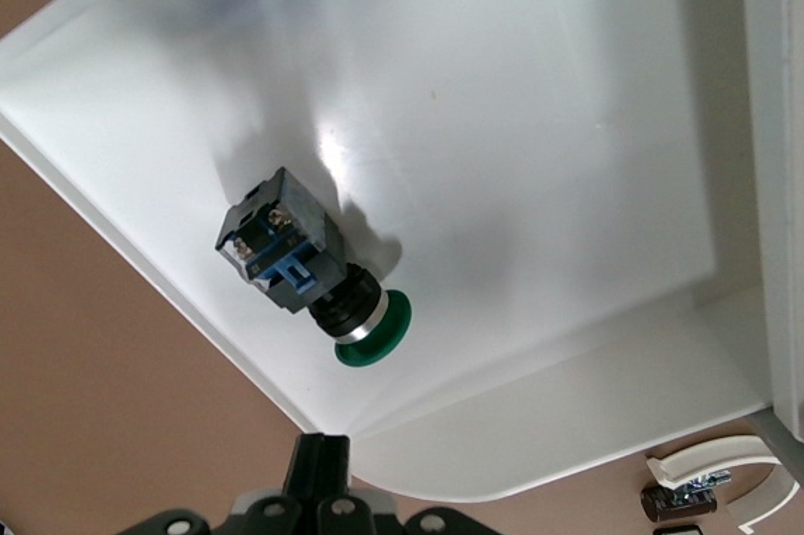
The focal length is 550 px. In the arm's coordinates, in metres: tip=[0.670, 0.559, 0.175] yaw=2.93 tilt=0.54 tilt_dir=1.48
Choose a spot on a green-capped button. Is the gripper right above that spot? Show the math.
Green-capped button: pixel (312, 275)
Going straight down, the gripper lands at: (316, 323)
Offset right in the image ≈ -0.001 m
Offset up in the image ≈ 0.026 m
Image right, in the arm's axes = (cos(yaw), sin(yaw)) = (cos(2.93), sin(2.93)) = (-0.978, 0.210)
Image up, in the arm's axes = (-sin(yaw), cos(yaw)) = (-0.210, -0.978)
Move = offset right · image right + offset up · image up = -0.001 · (-0.978, 0.210) + 0.026 · (-0.210, -0.978) = (-0.004, -0.026) m
Target = tip + move = (0.670, 0.559) + (-0.004, -0.026) = (0.666, 0.533) m
Distance to move = √((-0.004)² + (-0.026)²) = 0.026 m
Lined up (within 0.02 m)? 0.026 ≥ 0.02, so no
